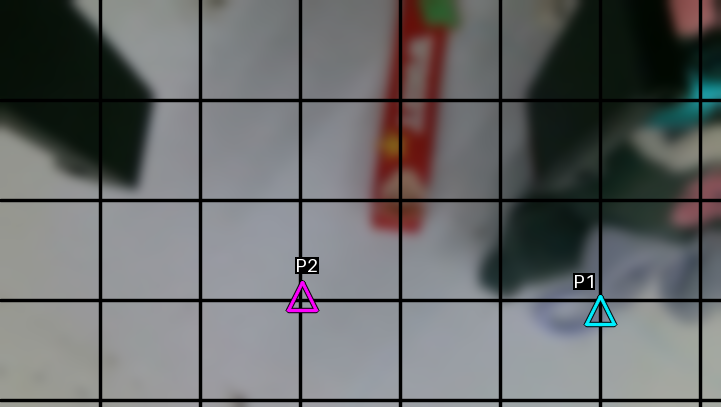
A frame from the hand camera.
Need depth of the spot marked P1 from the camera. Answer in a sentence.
The distance between the lens and the spot marked P1 is 6.6 in.
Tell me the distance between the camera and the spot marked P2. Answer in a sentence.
The camera is separated from the spot marked P2 by 6.5 in.
